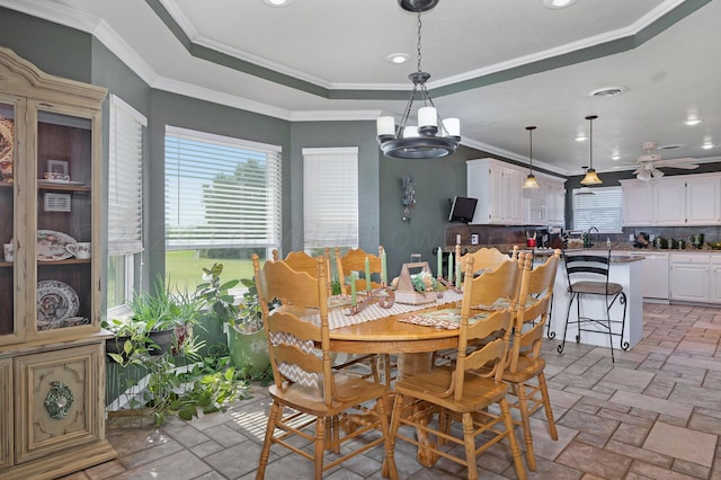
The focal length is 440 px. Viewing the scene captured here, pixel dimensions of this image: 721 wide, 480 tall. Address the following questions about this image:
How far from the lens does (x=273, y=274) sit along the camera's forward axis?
1.92 meters

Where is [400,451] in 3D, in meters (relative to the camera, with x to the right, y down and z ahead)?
(0.22, 1.15, 2.42)

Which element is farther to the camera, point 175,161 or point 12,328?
point 175,161

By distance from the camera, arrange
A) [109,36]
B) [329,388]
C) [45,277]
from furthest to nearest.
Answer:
[109,36], [45,277], [329,388]

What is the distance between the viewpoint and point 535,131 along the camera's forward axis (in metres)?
5.78

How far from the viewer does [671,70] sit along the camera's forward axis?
362 cm

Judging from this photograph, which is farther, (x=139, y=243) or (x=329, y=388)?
(x=139, y=243)

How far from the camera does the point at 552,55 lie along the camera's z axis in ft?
11.6

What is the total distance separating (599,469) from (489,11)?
273cm

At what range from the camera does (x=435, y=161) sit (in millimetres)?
5754

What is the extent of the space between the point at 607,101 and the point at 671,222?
464cm

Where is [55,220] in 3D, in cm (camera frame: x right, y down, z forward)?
(-159, -10, 232)

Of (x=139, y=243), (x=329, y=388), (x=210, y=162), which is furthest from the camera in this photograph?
(x=210, y=162)

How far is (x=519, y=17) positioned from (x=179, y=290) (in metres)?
3.41

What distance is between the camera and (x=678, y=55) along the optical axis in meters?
3.32

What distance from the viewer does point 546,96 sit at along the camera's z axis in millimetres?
4289

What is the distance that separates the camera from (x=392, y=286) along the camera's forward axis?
3047 mm

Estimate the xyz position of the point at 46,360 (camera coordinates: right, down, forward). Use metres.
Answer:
(-1.55, 0.59, 2.19)

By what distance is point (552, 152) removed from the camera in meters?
7.26

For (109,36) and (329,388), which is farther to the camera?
(109,36)

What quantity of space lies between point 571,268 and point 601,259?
281 millimetres

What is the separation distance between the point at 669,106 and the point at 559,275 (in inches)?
81.6

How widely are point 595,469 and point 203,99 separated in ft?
13.1
